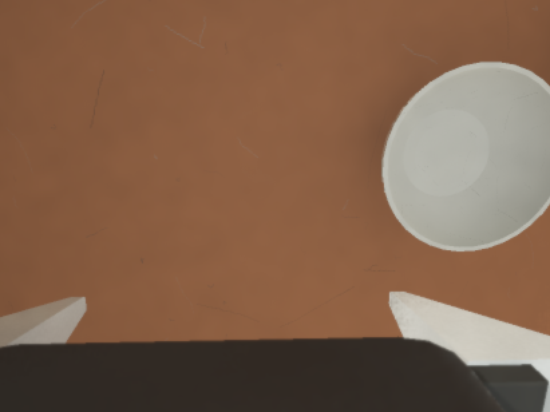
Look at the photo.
<question>How far is the bowl at [475, 155] from where the picture was taken, in cm? Digits only.</question>
<answer>27.5</answer>
<question>How far is the spot at [7, 232] from where the picture was taken, in cm? Digits only.</question>
<answer>28.1</answer>
<question>How far is the spot at [145, 278] from where the picture was taken, in cm? Digits only.</question>
<answer>29.5</answer>
<question>How far is the spot at [233, 32] from where the picture was taken, in cm? Digits only.</question>
<answer>25.1</answer>
<question>How far is the spot at [313, 249] from where the picture was taken, in cm? Digits only.</question>
<answer>29.4</answer>
<question>How far is the spot at [533, 66] from where the picture was taken, in cm? Digits only.</question>
<answer>26.4</answer>
